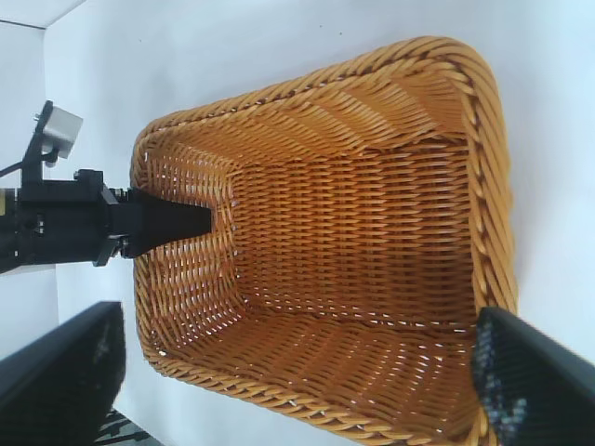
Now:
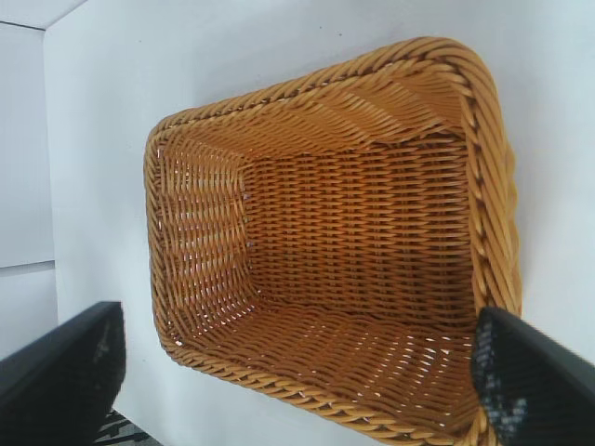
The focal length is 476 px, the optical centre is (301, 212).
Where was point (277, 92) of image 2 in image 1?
[273, 93]
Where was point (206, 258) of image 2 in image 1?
[192, 266]
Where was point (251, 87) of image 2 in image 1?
[241, 94]
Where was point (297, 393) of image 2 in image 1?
[288, 402]
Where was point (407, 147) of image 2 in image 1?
[400, 152]
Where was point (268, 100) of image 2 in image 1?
[263, 102]
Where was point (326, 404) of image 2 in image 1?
[319, 412]
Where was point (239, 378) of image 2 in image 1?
[226, 388]
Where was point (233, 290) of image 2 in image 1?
[219, 299]
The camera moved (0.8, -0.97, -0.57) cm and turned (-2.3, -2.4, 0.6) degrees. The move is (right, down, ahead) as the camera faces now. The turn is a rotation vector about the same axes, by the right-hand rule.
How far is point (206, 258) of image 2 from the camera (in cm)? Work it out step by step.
Same point in image 1: (192, 266)
Lens distortion: small
Without the rotation = (192, 266) rotated by (2.3, 2.4, -0.6) degrees = (214, 247)
Shift in y = 247 - 258 = -11 px
Pixels from centre = 247 - 212 = 35 px
Depth = (focal length * move down - pixels from centre * move ahead) / shift = (476 * (-0.97) - 35 * (-0.57)) / (-11) = (-461.72 - (-19.95)) / (-11) = -441.77 / (-11) = 40.2 cm
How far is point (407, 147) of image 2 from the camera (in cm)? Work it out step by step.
Same point in image 1: (400, 152)
Lens distortion: small
Without the rotation = (400, 152) rotated by (2.3, 2.4, -0.6) degrees = (421, 131)
Shift in y = 131 - 147 = -16 px
Pixels from centre = 131 - 212 = -81 px
Depth = (focal length * move down - pixels from centre * move ahead) / shift = (476 * (-0.97) - (-81) * (-0.57)) / (-16) = (-461.72 - 46.17) / (-16) = -507.89 / (-16) = 31.7 cm
